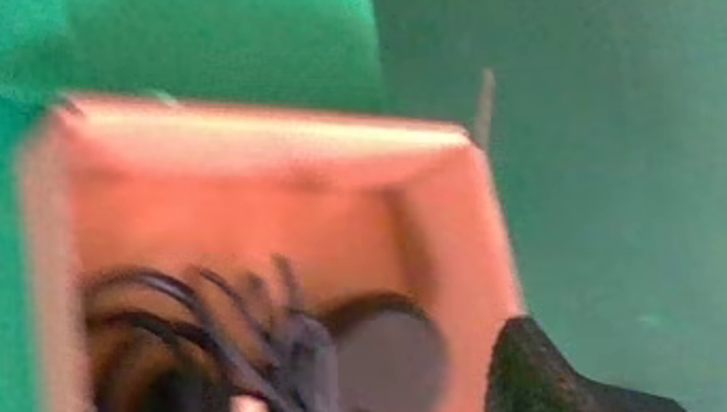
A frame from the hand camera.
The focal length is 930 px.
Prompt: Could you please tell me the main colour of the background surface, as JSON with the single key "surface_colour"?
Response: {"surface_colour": "green"}

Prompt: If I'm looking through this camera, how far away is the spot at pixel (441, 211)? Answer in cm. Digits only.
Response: 41.1

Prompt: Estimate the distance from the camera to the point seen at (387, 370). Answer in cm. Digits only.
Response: 38.6

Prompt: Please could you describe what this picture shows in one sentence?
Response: An open, orange-pink box holding dark cables and a rounded dark grey object is seen against a green background, with a black shape at the lower right.

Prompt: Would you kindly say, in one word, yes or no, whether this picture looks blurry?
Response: Yes

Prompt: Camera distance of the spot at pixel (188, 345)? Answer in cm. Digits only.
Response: 34.2

